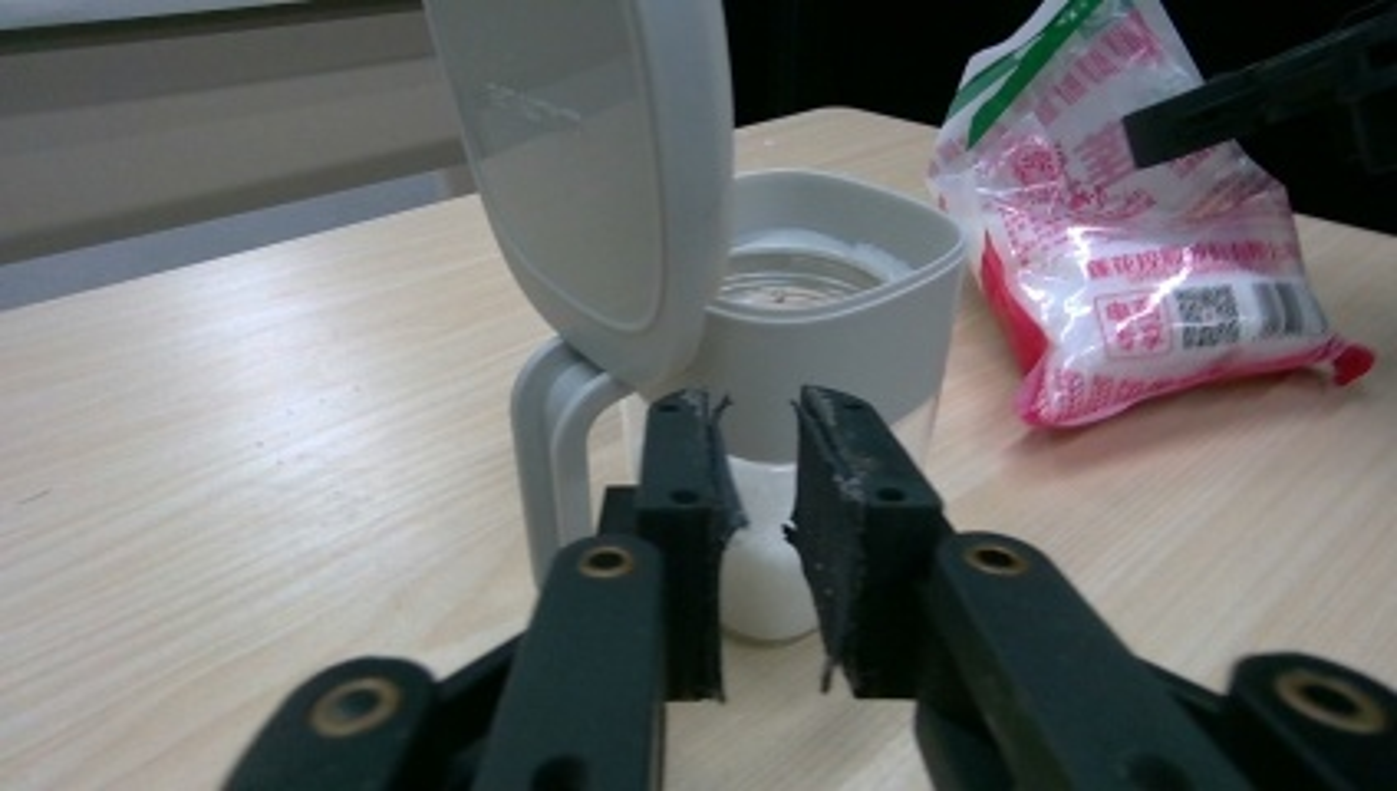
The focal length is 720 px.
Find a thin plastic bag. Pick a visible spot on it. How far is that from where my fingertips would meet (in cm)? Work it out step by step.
Where the fingertips would meet: pixel (759, 443), depth ≈ 11.4 cm
Thin plastic bag: pixel (1138, 268), depth ≈ 27.0 cm
Forward = object depth - fingertip depth = 27.0 - 11.4 = 15.6 cm
Right of the fingertips ≈ 15.7 cm
Down from the fingertips ≈ -5.6 cm
Total distance = sqrt(forward^2 + right^2 + down^2) = sqrt(15.6^2 + 15.7^2 + (-5.6)^2) = 22.8 cm
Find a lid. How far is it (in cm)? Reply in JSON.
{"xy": [588, 77], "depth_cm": 10.2}
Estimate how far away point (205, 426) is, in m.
0.287
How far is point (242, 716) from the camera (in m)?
0.183
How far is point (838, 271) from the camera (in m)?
0.195
